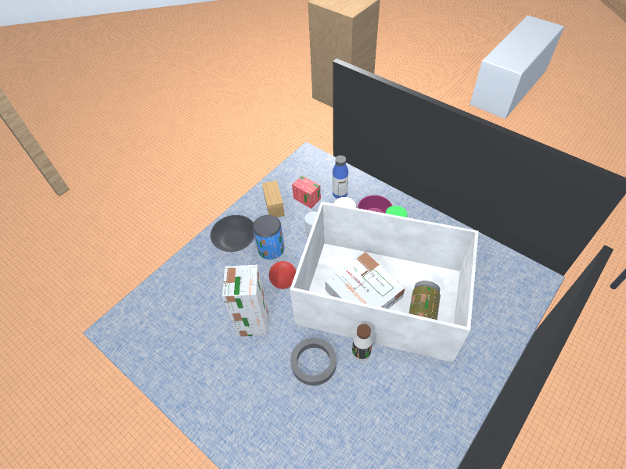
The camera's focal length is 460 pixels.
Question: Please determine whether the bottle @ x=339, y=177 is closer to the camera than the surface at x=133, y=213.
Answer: Yes

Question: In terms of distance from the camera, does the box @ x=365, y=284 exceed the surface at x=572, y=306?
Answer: Yes

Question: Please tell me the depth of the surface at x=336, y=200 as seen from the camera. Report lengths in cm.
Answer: 120.3 cm

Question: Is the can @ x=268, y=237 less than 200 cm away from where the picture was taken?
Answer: Yes

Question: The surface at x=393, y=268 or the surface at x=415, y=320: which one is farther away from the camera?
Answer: The surface at x=393, y=268

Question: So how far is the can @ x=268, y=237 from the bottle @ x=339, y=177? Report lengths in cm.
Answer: 28.6 cm

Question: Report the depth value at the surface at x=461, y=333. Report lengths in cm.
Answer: 93.6 cm

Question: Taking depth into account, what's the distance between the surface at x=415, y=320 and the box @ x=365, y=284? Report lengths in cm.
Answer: 21.1 cm

